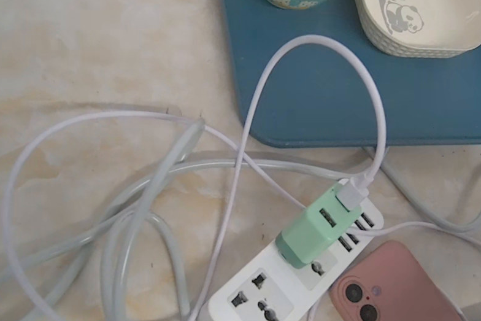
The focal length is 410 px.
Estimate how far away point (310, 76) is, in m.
0.38
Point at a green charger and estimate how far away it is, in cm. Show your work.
Location: (318, 228)
Edges: (284, 258), (343, 204)
Apparent span = √((343 − 284)² + (258 − 204)²) = 80 px
True span ≈ 4.9 cm
Distance = focal length × true span ÷ apparent span = 410 × 4.9 ÷ 80 = 25.1 cm
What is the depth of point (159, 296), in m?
0.27
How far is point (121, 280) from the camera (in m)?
0.24
